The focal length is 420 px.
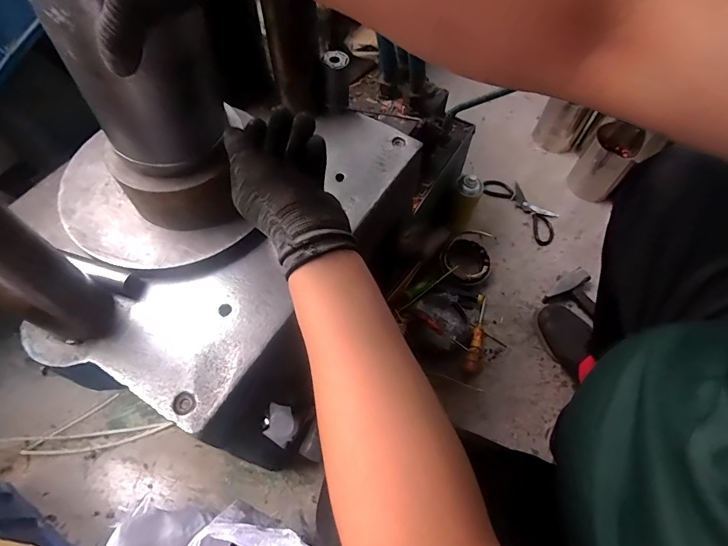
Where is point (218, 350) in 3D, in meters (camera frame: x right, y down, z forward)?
(-0.151, 0.081, 0.434)

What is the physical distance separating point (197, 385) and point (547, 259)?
2.828ft

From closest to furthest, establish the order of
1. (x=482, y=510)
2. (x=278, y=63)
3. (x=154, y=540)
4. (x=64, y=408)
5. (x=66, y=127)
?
(x=482, y=510) → (x=154, y=540) → (x=278, y=63) → (x=66, y=127) → (x=64, y=408)

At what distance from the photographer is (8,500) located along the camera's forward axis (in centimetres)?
70.8

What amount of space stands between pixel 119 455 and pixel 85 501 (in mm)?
85

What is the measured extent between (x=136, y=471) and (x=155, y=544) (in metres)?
0.363

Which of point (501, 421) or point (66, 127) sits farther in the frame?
point (501, 421)

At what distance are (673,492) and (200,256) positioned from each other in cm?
45.1

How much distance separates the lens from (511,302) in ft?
3.106

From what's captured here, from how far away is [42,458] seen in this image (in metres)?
0.767

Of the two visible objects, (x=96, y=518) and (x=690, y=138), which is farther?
(x=96, y=518)

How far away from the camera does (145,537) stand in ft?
1.510

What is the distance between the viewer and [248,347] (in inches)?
17.16

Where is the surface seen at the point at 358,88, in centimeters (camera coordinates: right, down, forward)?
(-1.1, -34.2, 77.5)

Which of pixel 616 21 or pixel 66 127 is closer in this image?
pixel 616 21

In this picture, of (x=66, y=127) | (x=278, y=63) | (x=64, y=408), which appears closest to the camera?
(x=278, y=63)

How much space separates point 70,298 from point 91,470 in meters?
0.544

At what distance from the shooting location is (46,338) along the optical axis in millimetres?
433

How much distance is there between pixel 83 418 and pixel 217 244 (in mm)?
599

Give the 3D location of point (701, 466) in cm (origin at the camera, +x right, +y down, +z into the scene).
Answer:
(21.0, 12.1, 26.0)

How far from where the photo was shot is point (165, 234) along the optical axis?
476 mm

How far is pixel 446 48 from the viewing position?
0.284 m

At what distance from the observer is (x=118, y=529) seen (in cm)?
44.0
